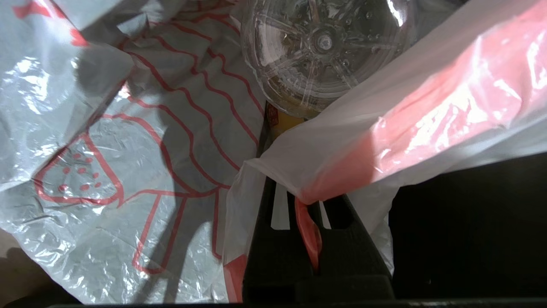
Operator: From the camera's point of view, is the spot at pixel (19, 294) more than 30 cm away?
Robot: Yes
